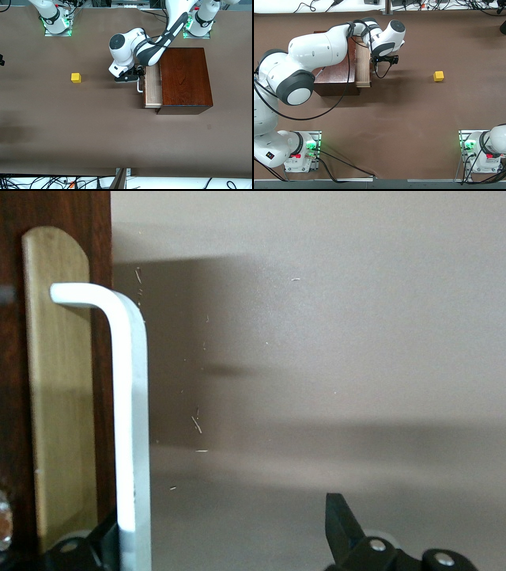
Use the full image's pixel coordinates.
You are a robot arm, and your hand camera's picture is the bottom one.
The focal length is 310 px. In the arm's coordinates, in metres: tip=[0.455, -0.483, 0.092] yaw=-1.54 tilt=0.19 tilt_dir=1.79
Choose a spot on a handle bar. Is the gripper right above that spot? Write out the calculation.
Handle bar: pixel (130, 420)
Going straight down, the gripper lands at: (265, 441)
Gap right in the image ≈ -0.024 m
Gap up in the image ≈ 0.056 m
Image right, in the arm's axes = (cos(yaw), sin(yaw)) = (cos(-1.54), sin(-1.54)) = (0.031, -1.000)
Image up, in the arm's axes = (-sin(yaw), cos(yaw)) = (1.000, 0.031)
Move = gap right × image right + gap up × image up = -0.024 × (0.031, -1.000) + 0.056 × (1.000, 0.031) = (0.055, 0.026) m
New position = tip + move = (0.455, -0.483) + (0.055, 0.026) = (0.510, -0.457) m
Length of the move = √(0.055² + 0.026²) = 0.061 m
Lined up (within 0.02 m)? 0.061 ≥ 0.02, so no
